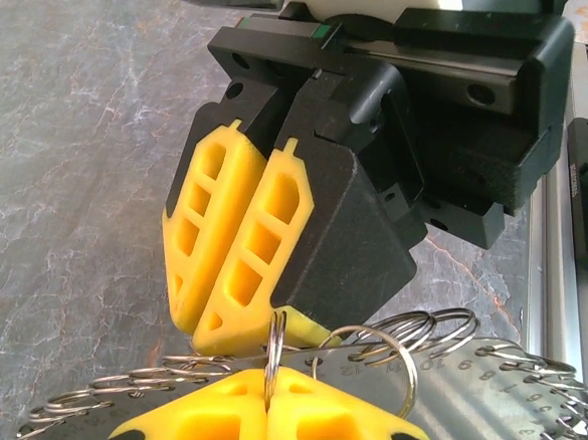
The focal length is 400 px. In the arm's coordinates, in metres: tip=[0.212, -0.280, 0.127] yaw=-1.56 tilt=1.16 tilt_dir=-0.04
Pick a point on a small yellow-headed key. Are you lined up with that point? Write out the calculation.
Small yellow-headed key: at (307, 326)
Going straight down, the gripper lands at: (266, 388)
Offset right in the picture ≈ 0.010 m
Offset up in the picture ≈ 0.013 m
Picture right, in the arm's axes = (cos(yaw), sin(yaw)) = (cos(-1.56), sin(-1.56)) = (0.011, -1.000)
Picture up, in the arm's axes = (-sin(yaw), cos(yaw)) = (1.000, 0.011)
Move = offset right · picture right + offset up · picture up = 0.010 · (0.011, -1.000) + 0.013 · (1.000, 0.011) = (0.013, -0.010) m
Goal = tip + move = (0.212, -0.280) + (0.013, -0.010) = (0.225, -0.290) m
Length of the move = √(0.013² + (-0.010)²) = 0.016 m
Lined up (within 0.02 m)? 0.016 < 0.02, so yes
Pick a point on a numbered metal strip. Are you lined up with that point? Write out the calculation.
Numbered metal strip: at (493, 370)
Going straight down, the gripper lands at: (266, 388)
Offset right in the picture ≈ 0.068 m
Offset up in the picture ≈ 0.011 m
Picture right, in the arm's axes = (cos(yaw), sin(yaw)) = (cos(-1.56), sin(-1.56)) = (0.011, -1.000)
Picture up, in the arm's axes = (-sin(yaw), cos(yaw)) = (1.000, 0.011)
Move = offset right · picture right + offset up · picture up = 0.068 · (0.011, -1.000) + 0.011 · (1.000, 0.011) = (0.012, -0.068) m
Goal = tip + move = (0.212, -0.280) + (0.012, -0.068) = (0.224, -0.348) m
Length of the move = √(0.012² + (-0.068)²) = 0.069 m
Lined up (within 0.02 m)? 0.069 ≥ 0.02, so no
